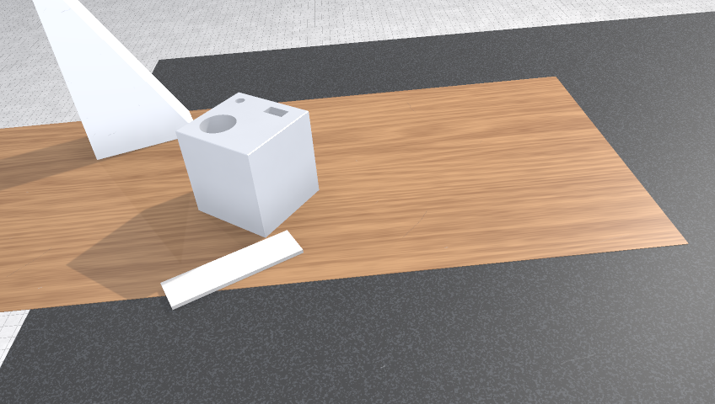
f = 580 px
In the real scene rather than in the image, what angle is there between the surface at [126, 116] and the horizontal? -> 90 deg.
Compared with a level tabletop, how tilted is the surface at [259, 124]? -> 0 deg.
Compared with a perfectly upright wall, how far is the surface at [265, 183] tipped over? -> 0 deg.
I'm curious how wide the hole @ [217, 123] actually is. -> 1.1 in.
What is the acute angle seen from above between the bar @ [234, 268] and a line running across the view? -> 31 deg.
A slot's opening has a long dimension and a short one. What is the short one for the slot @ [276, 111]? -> 0.4 in.
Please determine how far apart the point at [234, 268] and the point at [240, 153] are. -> 3.4 in.
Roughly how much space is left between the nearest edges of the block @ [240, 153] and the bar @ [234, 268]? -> 0.2 in.
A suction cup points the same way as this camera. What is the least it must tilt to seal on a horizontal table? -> 53 deg.
